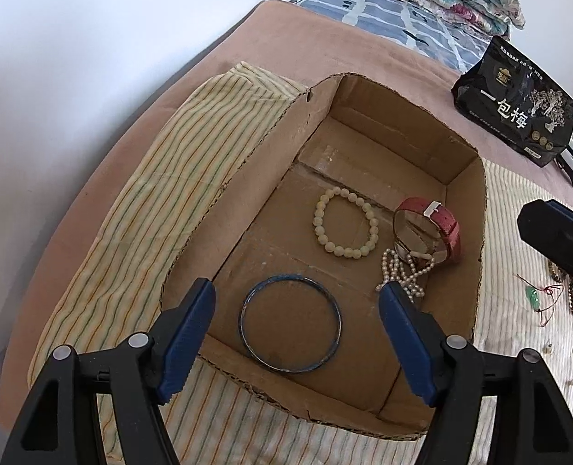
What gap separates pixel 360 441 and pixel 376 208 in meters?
0.195

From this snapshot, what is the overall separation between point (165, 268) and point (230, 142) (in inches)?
5.09

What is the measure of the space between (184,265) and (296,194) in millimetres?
122

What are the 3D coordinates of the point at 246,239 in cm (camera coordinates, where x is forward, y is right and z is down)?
(21.0, -3.0, 0.5)

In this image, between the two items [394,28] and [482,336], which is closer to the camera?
[482,336]

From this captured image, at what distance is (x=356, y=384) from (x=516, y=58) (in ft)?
1.591

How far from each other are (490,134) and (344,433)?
469 mm

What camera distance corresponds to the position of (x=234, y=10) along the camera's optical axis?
0.347 meters

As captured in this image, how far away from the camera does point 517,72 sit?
27.6cm

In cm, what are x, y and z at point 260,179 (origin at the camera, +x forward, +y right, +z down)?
(19.8, -1.9, -3.7)

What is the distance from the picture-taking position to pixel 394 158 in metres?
0.272

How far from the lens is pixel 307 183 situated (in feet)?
0.788

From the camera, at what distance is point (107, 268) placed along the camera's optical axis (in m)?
0.186

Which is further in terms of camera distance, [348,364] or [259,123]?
[259,123]

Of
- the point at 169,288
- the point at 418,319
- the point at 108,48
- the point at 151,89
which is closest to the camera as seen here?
the point at 418,319

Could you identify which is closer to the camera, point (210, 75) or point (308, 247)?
point (308, 247)

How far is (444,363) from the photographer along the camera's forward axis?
0.066 m

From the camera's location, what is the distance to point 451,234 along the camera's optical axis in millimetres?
177

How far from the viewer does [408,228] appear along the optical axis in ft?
0.688

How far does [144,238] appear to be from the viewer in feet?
0.664

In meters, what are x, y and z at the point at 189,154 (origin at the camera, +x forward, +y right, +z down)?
(0.238, -0.088, -0.069)

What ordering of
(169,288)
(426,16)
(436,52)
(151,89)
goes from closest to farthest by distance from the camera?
(169,288) → (151,89) → (436,52) → (426,16)

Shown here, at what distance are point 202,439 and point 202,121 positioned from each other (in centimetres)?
27.1
